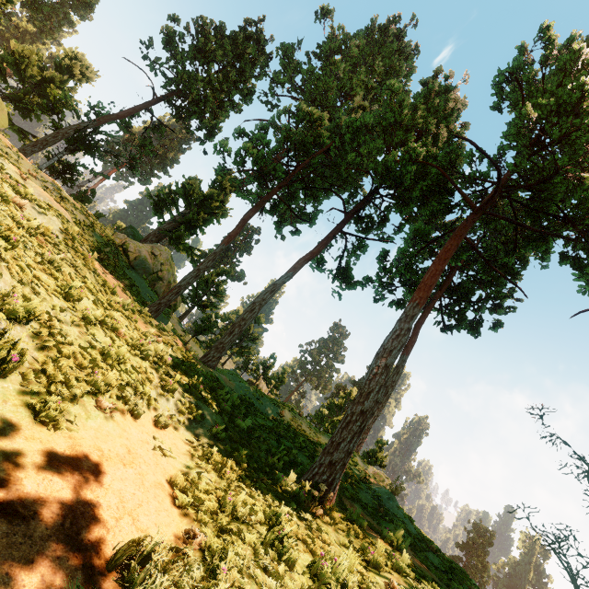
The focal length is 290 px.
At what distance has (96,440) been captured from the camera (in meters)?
4.89

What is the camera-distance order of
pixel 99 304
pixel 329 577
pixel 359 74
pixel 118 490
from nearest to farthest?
pixel 118 490
pixel 329 577
pixel 99 304
pixel 359 74

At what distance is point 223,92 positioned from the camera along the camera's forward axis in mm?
30297

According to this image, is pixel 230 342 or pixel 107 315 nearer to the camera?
pixel 107 315

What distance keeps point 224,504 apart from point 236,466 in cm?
251

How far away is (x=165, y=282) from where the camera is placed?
24.3 m

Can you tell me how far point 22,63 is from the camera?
2852 cm

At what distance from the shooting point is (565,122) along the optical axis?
13.5 meters

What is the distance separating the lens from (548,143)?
1347 centimetres

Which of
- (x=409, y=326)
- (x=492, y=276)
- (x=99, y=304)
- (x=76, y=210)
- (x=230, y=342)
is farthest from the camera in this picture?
(x=492, y=276)

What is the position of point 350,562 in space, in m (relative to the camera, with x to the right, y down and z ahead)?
(1.01, 4.88, 5.36)

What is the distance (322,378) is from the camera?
228 feet

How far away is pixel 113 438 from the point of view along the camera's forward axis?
530cm

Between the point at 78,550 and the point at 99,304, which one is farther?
the point at 99,304

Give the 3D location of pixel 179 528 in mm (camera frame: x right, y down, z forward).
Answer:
(-1751, 3551, 4465)

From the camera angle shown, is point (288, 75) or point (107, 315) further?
point (288, 75)

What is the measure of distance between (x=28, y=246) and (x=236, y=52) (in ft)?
117

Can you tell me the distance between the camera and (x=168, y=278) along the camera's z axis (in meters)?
24.6

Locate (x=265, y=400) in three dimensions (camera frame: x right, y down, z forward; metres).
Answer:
(-1.61, 5.92, 16.41)

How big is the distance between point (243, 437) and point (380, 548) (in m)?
4.99

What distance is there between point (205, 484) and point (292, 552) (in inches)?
85.1

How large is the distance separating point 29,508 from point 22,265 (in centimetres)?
548

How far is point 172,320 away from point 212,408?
2068 cm
